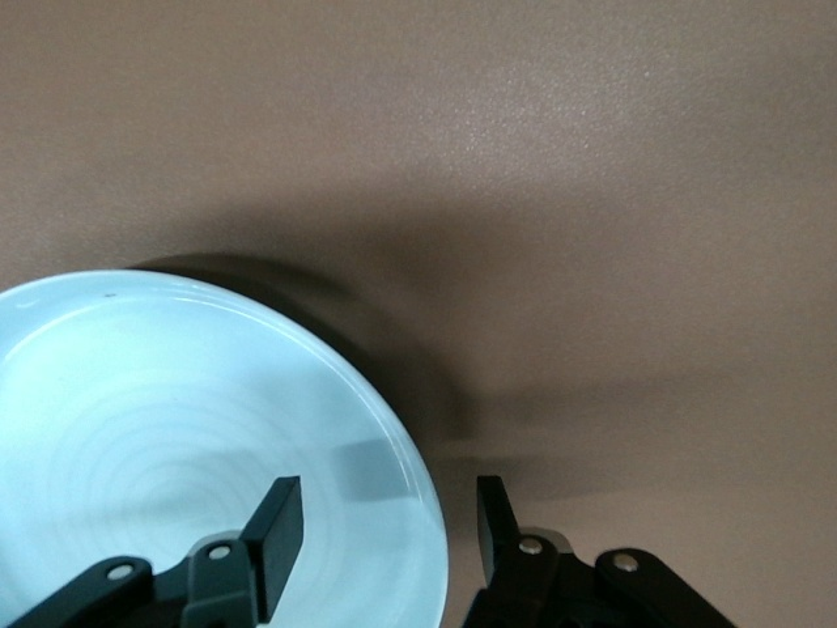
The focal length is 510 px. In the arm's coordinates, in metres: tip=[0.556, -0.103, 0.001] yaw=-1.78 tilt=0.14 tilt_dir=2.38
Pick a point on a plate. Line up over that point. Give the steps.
Plate: pixel (161, 395)
Spot straight below the gripper: (390, 491)
Offset right in the picture ≈ -0.076 m
Offset up in the picture ≈ 0.033 m
Picture right, in the arm's axes = (cos(yaw), sin(yaw)) = (cos(-1.78), sin(-1.78)) = (-0.208, -0.978)
Picture up, in the arm's axes = (-sin(yaw), cos(yaw)) = (0.978, -0.208)
Move = offset right × picture right + offset up × picture up = -0.076 × (-0.208, -0.978) + 0.033 × (0.978, -0.208) = (0.048, 0.067) m
Goal = tip + move = (0.556, -0.103) + (0.048, 0.067) = (0.604, -0.036) m
Length of the move = √(0.048² + 0.067²) = 0.082 m
Lined up before the move (within 0.02 m)? 0.082 ≥ 0.02, so no
